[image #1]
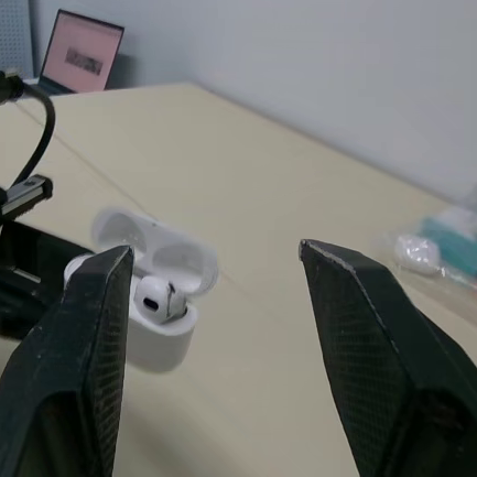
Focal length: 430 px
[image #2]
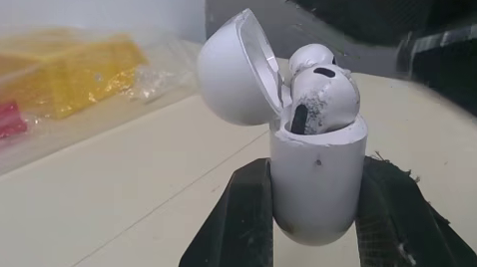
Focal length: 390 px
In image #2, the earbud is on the right.
